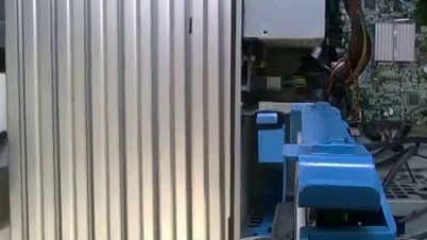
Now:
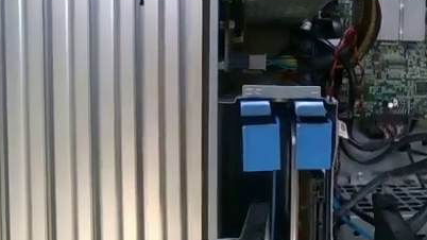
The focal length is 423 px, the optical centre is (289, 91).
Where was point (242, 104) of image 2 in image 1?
[258, 115]
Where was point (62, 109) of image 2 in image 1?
[131, 114]
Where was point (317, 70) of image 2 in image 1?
[322, 87]
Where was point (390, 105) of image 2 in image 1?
[386, 114]
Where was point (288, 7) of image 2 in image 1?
[295, 42]
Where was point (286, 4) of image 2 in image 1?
[292, 42]
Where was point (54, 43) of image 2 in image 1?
[126, 63]
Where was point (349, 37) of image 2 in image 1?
[347, 62]
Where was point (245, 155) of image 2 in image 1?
[260, 151]
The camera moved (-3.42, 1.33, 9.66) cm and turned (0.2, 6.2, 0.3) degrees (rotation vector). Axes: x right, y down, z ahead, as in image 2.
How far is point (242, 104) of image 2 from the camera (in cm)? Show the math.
Match in image 1: (258, 115)
Lens distortion: small
Corrected for the turn = (258, 115) rotated by (-0.2, -6.2, -0.3) degrees = (212, 117)
Parallax in x = 212 - 242 = -30 px
Pixels from centre = 212 - 289 = -77 px
Depth = (focal length * move right - pixels from centre * move ahead) / parallax = (423 * (-3.42) - (-77) * 9.66) / (-30) = (-1446.66 - (-743.82)) / (-30) = -702.84 / (-30) = 23.4 cm
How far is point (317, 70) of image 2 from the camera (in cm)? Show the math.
Match in image 1: (322, 87)
Lens distortion: small
Corrected for the turn = (322, 87) rotated by (-0.2, -6.2, -0.3) degrees = (276, 88)
Parallax in x = 276 - 317 = -41 px
Pixels from centre = 276 - 289 = -13 px
Depth = (focal length * move right - pixels from centre * move ahead) / parallax = (423 * (-3.42) - (-13) * 9.66) / (-41) = (-1446.66 - (-125.58)) / (-41) = -1321.08 / (-41) = 32.2 cm
